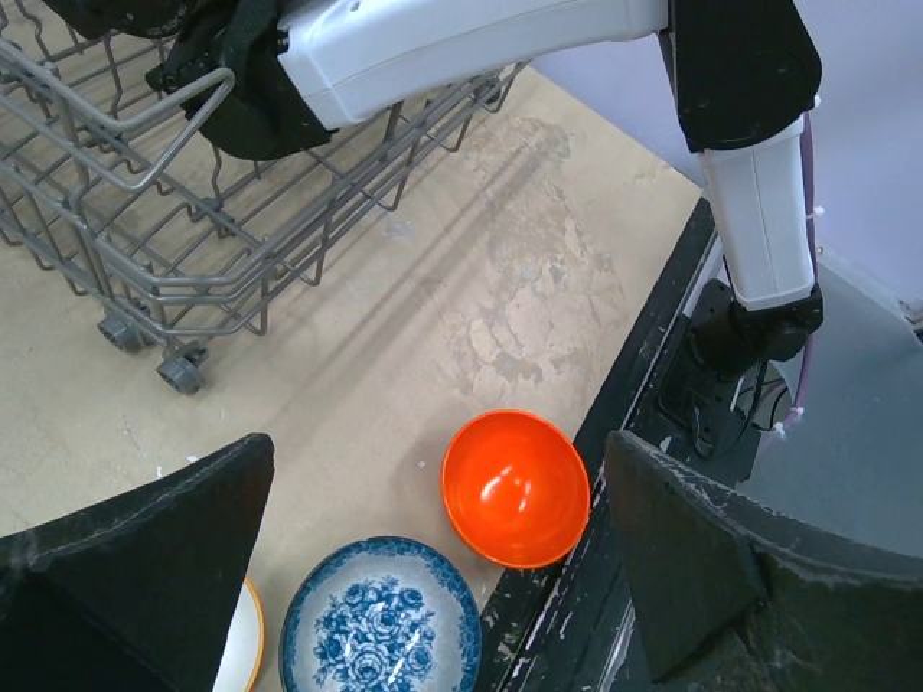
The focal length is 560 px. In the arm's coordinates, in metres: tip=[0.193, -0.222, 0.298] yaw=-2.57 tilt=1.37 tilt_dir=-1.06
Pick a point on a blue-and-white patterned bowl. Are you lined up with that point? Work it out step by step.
Blue-and-white patterned bowl: at (382, 616)
Where the gripper would land if lowered straight down: (338, 582)
Offset right in the image ≈ 0.033 m
Offset up in the image ≈ -0.017 m
Image right, in the arm's axes = (cos(yaw), sin(yaw)) = (cos(-2.57), sin(-2.57)) = (-0.841, -0.541)
Image up, in the arm's axes = (-sin(yaw), cos(yaw)) = (0.541, -0.841)
Move = offset right · image right + offset up · image up = 0.033 · (-0.841, -0.541) + (-0.017) · (0.541, -0.841) = (-0.037, -0.004) m
New position = tip + move = (0.193, -0.222) + (-0.037, -0.004) = (0.156, -0.226) m
Distance to move = √((-0.037)² + (-0.004)²) = 0.037 m
Lined up (within 0.02 m)? 0.037 ≥ 0.02, so no
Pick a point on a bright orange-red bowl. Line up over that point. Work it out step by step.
Bright orange-red bowl: at (514, 476)
Where the gripper would land if lowered straight down: (338, 582)
Offset right in the image ≈ 0.125 m
Offset up in the image ≈ 0.082 m
Image right, in the arm's axes = (cos(yaw), sin(yaw)) = (cos(-2.57), sin(-2.57)) = (-0.841, -0.541)
Image up, in the arm's axes = (-sin(yaw), cos(yaw)) = (0.541, -0.841)
Move = offset right · image right + offset up · image up = 0.125 · (-0.841, -0.541) + 0.082 · (0.541, -0.841) = (-0.061, -0.137) m
New position = tip + move = (0.193, -0.222) + (-0.061, -0.137) = (0.132, -0.359) m
Distance to move = √((-0.061)² + (-0.137)²) = 0.150 m
Lined up already (within 0.02 m)? 0.150 ≥ 0.02, so no
